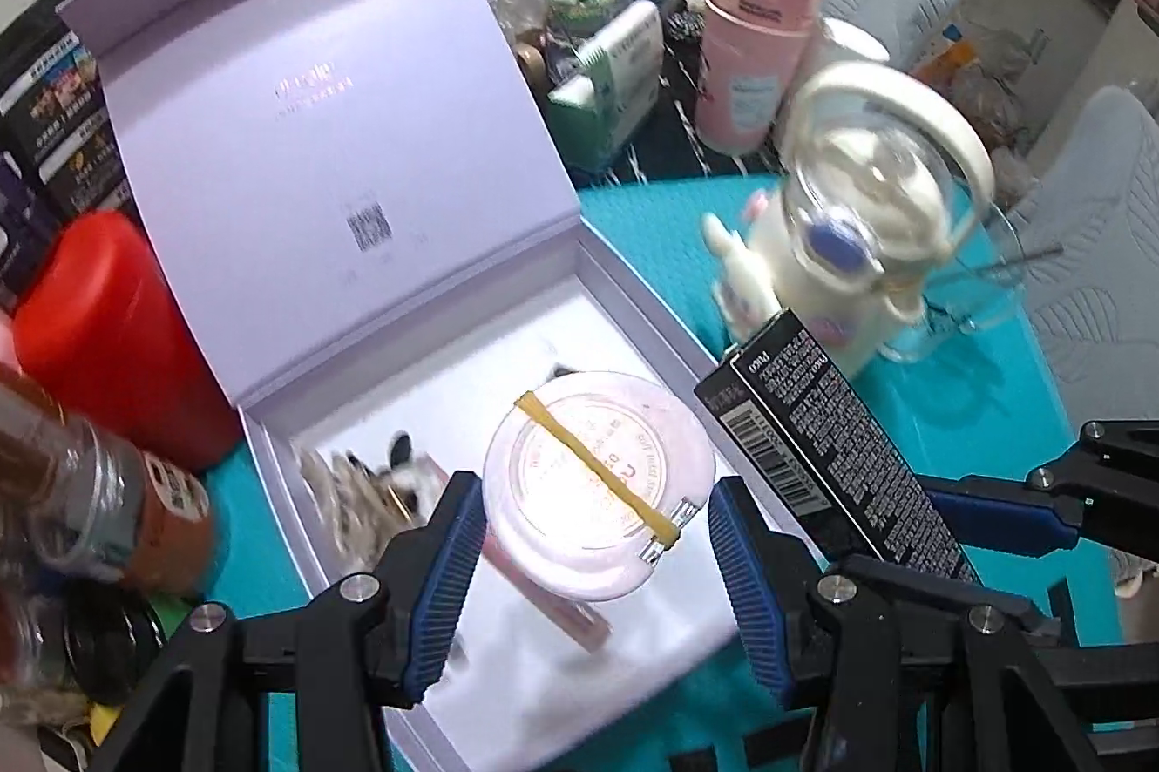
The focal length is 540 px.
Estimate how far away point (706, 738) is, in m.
0.216
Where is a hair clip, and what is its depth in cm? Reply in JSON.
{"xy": [350, 497], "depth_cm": 22.7}
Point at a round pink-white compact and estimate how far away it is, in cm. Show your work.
Position in the image: (599, 484)
Edges: (519, 569), (664, 387)
Apparent size = sqrt((664 - 519)^2 + (569 - 387)^2) = 233 px
True size: about 5.4 cm
Distance from the camera = focal length * true size / apparent size = 540 * 5.4 / 233 = 12.5 cm
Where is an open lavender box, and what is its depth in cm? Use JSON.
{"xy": [647, 322], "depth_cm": 29.4}
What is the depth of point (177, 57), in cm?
18.9
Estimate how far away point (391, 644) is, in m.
0.068
